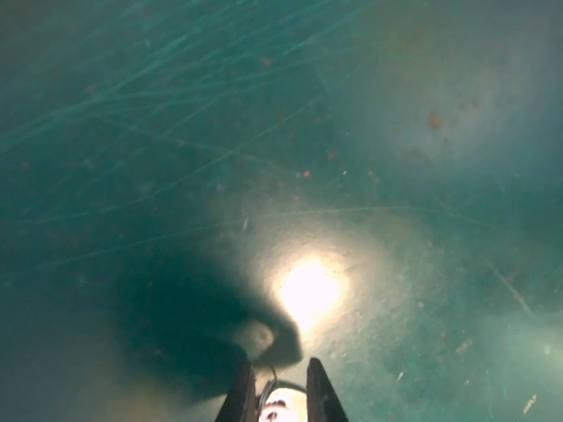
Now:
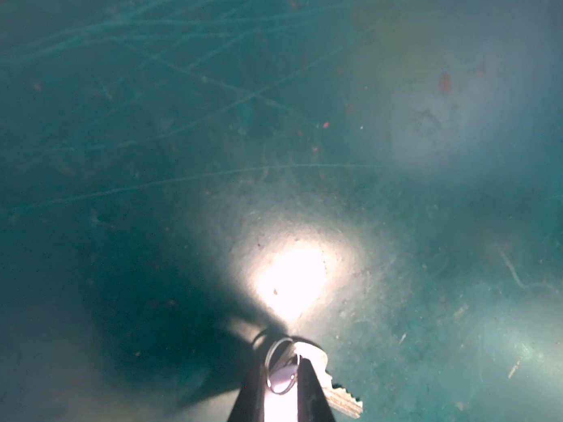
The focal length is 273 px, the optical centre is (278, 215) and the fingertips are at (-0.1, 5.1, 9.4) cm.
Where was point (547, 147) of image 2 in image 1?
[555, 173]
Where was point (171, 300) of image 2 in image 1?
[157, 350]
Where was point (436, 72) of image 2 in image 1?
[424, 110]
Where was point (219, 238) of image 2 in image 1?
[202, 290]
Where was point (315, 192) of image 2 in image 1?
[298, 239]
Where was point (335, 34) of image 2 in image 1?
[313, 85]
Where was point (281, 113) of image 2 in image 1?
[259, 167]
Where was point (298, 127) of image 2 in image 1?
[278, 178]
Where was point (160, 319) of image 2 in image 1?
[147, 366]
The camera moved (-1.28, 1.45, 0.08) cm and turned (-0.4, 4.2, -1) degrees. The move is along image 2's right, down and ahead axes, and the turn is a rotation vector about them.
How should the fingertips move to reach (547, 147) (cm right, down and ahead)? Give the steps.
Match in image 1: (555, 173)
Lens distortion: small
With the camera's turn undone = (555, 173) rotated by (0.4, -4.2, 1) degrees = (518, 178)
Parallax in y = 178 - 147 = 31 px
Pixels from centre = 178 - 215 = -37 px
Depth = (focal length * move down - pixels from centre * move ahead) / parallax = (273 * 1.45 - (-37) * 0.08) / 31 = (395.85 - (-2.96)) / 31 = 398.81 / 31 = 12.9 cm
Right of the camera = (x - centre x) * depth / focal length = (547 - 278) * 12.9 / 273 = 12.7 cm
Down from the camera = (y - centre y) * depth / focal length = (147 - 215) * 12.9 / 273 = -3.2 cm
Offset = (right, down, depth) - fingertips = (12.7, -3.2, 12.9) - (-0.1, 5.1, 9.4) = (12.8, -8.3, 3.5) cm
Would closing now pinch that exact spot? no
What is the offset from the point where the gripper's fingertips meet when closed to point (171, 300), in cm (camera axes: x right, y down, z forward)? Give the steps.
Match in image 1: (157, 350)
Lens distortion: small
With the camera's turn undone = (157, 350) rotated by (0.4, -4.2, 1) degrees = (130, 350)
Parallax in y = 350 - 300 = 50 px
Pixels from centre = 350 - 215 = 135 px
Depth = (focal length * move down - pixels from centre * move ahead) / parallax = (273 * 1.45 - 135 * 0.08) / 50 = (395.85 - 10.8) / 50 = 385.05 / 50 = 7.7 cm
Right of the camera ≈ -3.0 cm
Down from the camera ≈ 2.2 cm
Offset = (right, down, depth) - fingertips = (-3.0, 2.2, 7.7) - (-0.1, 5.1, 9.4) = (-2.9, -2.9, -1.7) cm
Would closing now pinch that exact spot? no
